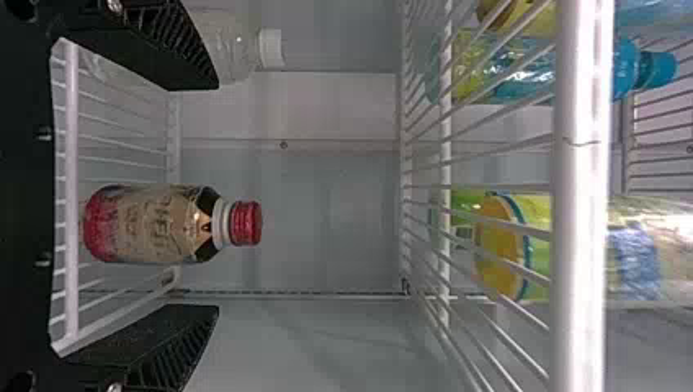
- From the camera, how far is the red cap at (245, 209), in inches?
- About 11.2 inches from the camera.
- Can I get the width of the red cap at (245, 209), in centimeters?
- Just about 2.7 centimeters.
